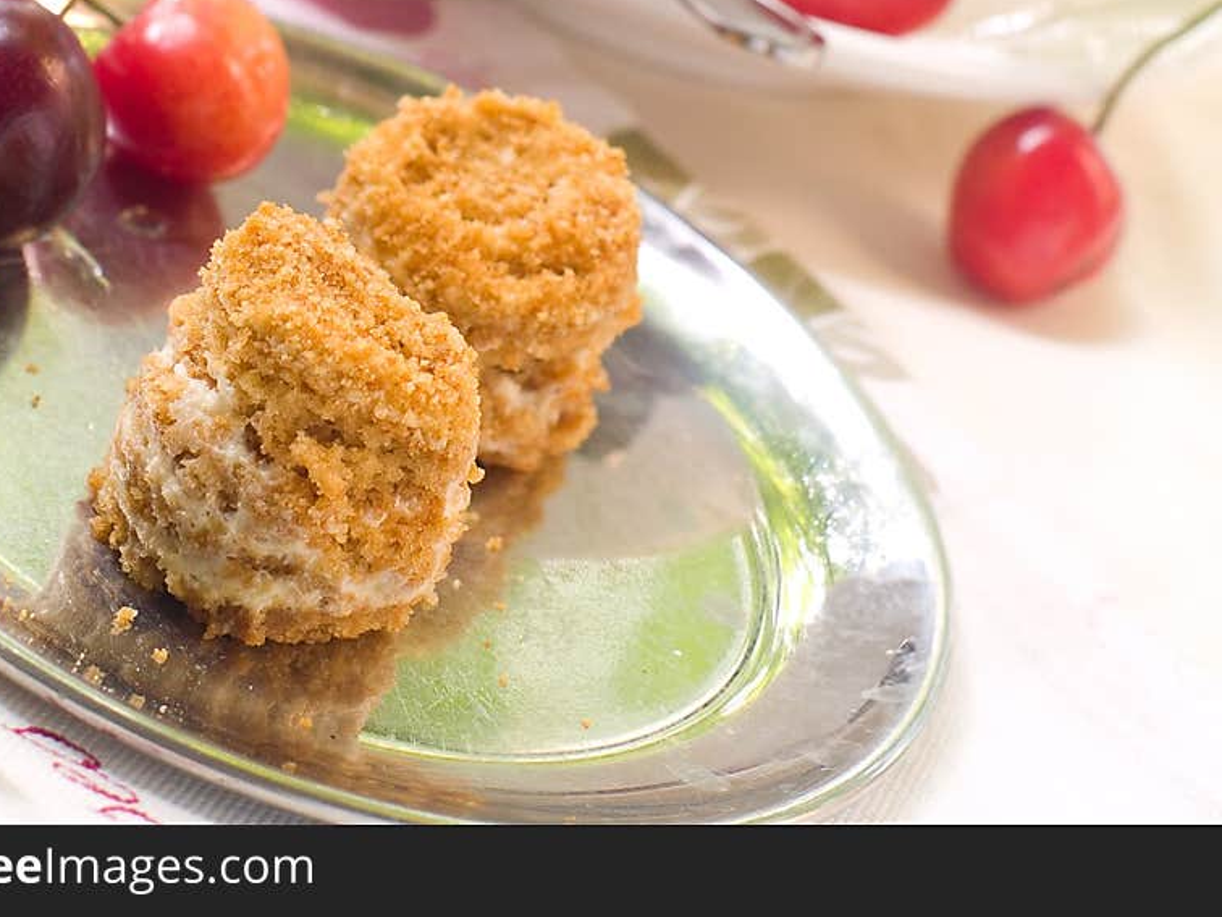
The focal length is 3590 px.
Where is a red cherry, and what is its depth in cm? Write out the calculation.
Pixel: (1033, 207)
Opposite edges: (1004, 301), (1064, 114)
Apparent span = √((1064 - 1004)² + (301 - 114)²) = 196 px
Actual span ≈ 2.2 cm
Depth = focal length × actual span / apparent span = 3590 × 2.2 / 196 = 40.3 cm
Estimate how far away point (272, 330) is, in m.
0.309
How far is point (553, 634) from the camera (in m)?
0.319
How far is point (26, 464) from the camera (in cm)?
31.3
